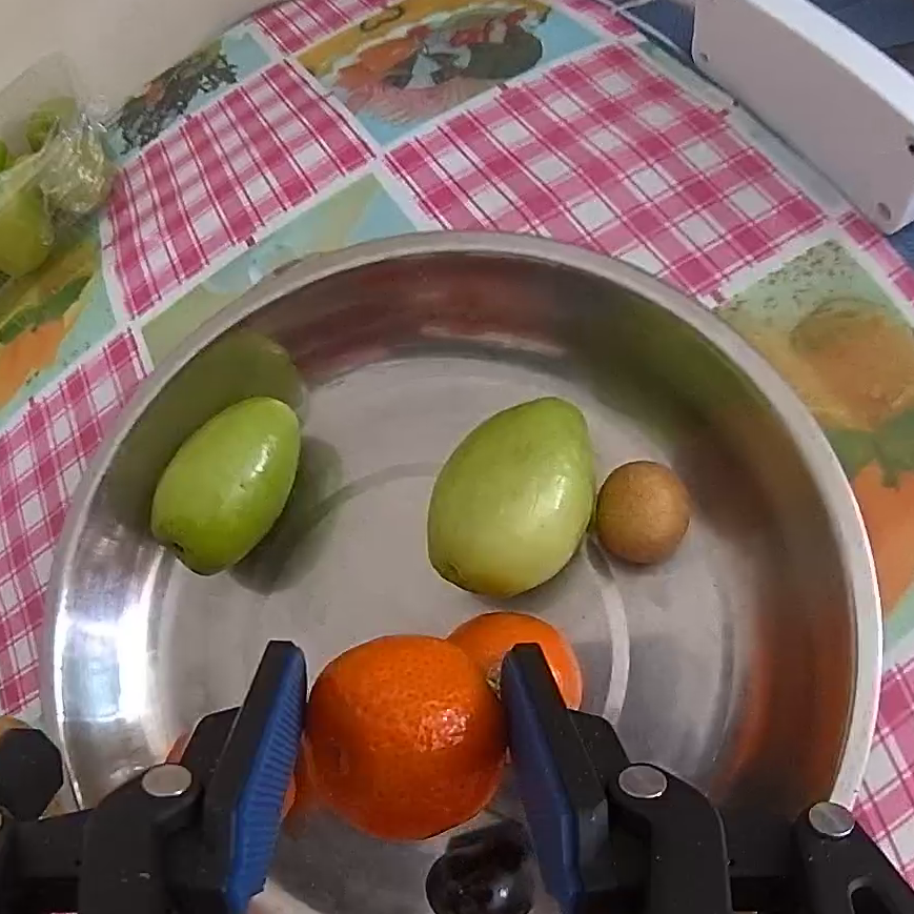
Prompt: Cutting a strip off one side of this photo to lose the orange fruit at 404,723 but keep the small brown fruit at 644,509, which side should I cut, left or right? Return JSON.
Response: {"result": "left"}

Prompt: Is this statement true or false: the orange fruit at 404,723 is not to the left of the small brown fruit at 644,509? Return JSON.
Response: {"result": "false"}

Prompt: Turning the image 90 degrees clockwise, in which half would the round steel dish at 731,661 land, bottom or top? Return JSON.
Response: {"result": "bottom"}

